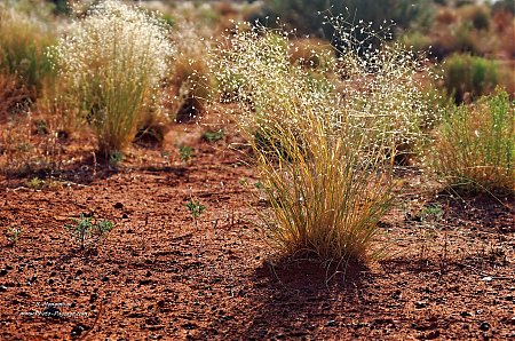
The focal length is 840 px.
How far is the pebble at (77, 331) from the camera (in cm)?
369.7
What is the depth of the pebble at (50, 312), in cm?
388.1
